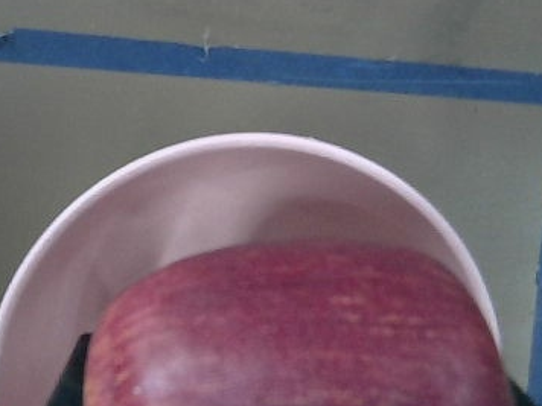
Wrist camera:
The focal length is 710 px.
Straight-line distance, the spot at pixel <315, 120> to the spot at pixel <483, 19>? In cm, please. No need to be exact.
about 6 cm
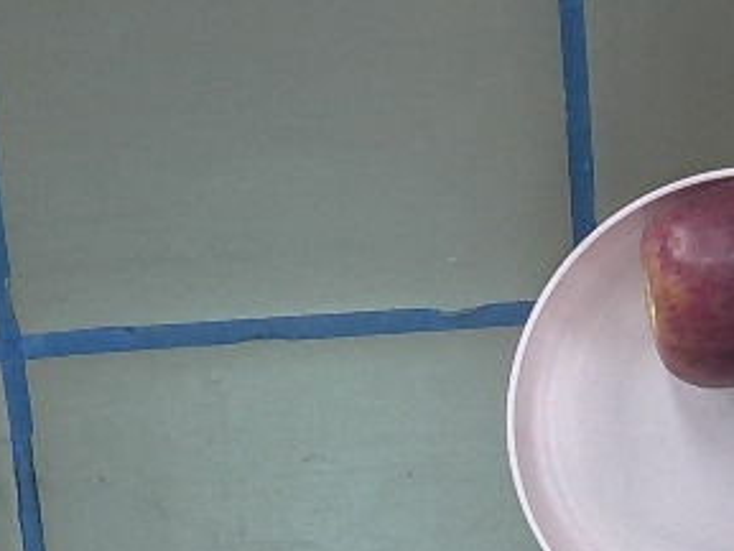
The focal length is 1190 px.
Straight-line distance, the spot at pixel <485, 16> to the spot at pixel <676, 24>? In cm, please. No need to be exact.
about 8 cm
